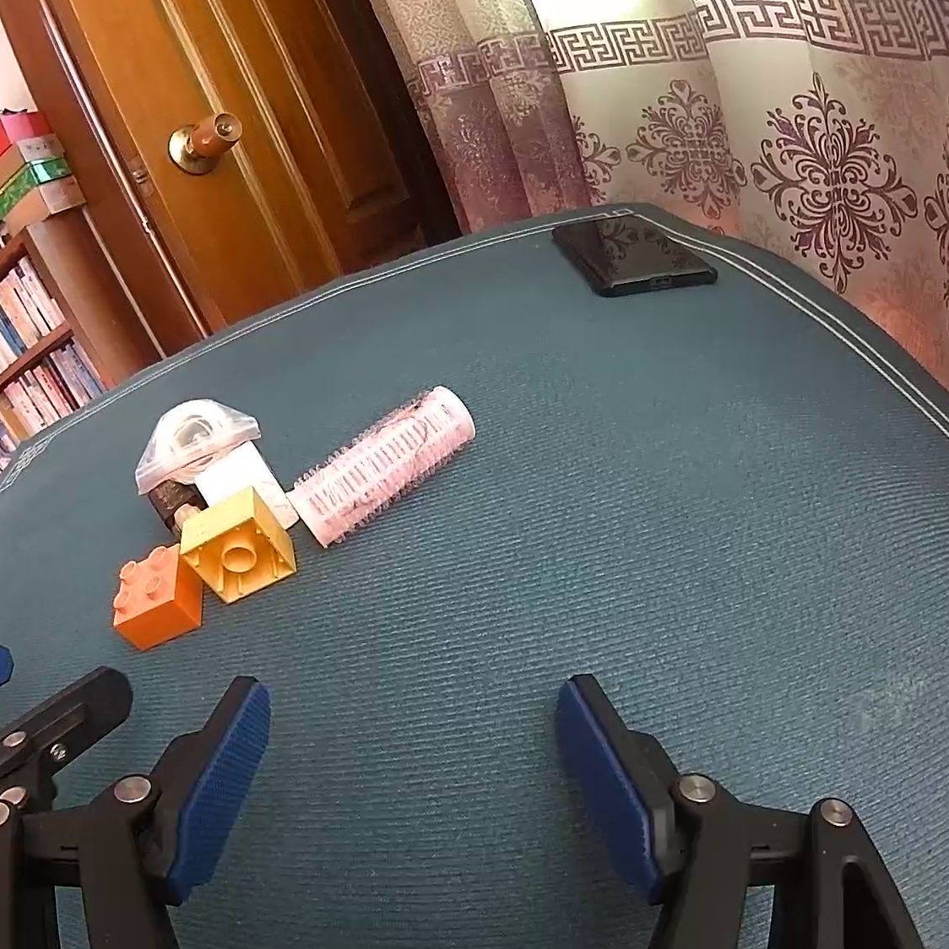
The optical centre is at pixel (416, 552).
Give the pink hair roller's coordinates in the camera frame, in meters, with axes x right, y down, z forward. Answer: (-0.010, -0.029, 0.176)
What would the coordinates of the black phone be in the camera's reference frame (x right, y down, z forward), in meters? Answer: (0.142, -0.186, 0.270)
